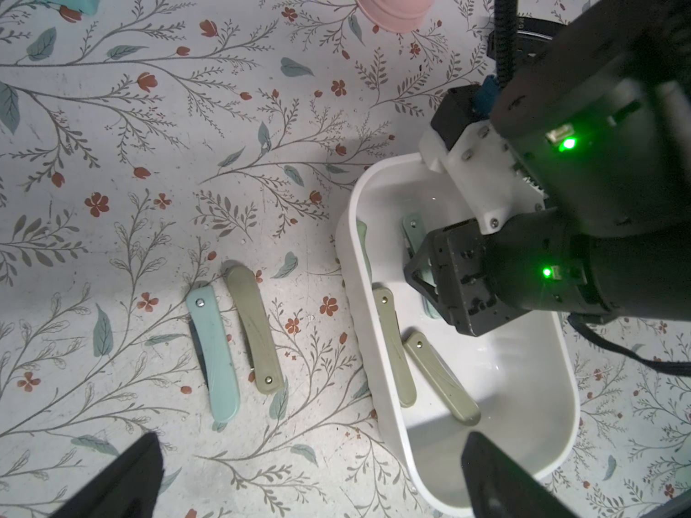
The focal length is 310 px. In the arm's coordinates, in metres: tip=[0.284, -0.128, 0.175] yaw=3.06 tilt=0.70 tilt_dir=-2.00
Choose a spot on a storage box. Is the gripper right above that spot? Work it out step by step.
Storage box: pixel (513, 379)
Going straight down, the gripper lands at: (257, 377)
Error right in the image ≈ 0.244 m
Error up in the image ≈ -0.009 m
Image right, in the arm's axes = (cos(yaw), sin(yaw)) = (cos(3.06), sin(3.06)) = (-0.997, 0.082)
Image up, in the arm's axes = (-sin(yaw), cos(yaw)) = (-0.082, -0.997)
Move = error right × image right + error up × image up = 0.244 × (-0.997, 0.082) + (-0.009) × (-0.082, -0.997) = (-0.243, 0.029) m
Goal = tip + move = (0.284, -0.128) + (-0.243, 0.029) = (0.041, -0.099) m
Length of the move = √((-0.243)² + 0.029²) = 0.245 m
Lined up (within 0.02 m)? 0.245 ≥ 0.02, so no
